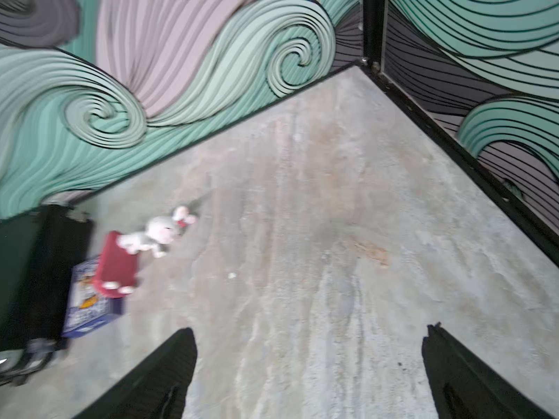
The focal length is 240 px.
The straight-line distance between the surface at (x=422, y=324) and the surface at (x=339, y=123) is 29 centimeters.
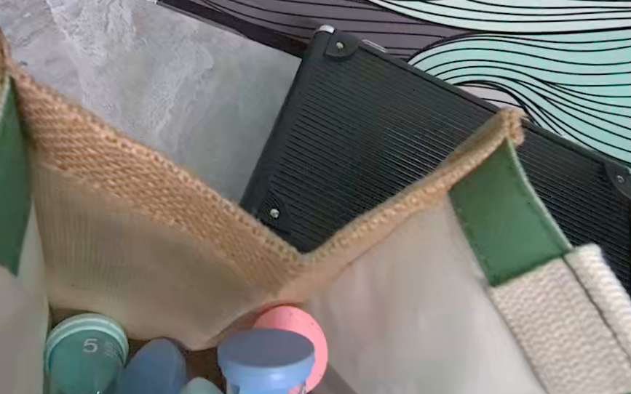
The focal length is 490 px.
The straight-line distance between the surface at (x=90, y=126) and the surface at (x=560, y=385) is 16 centimeters.
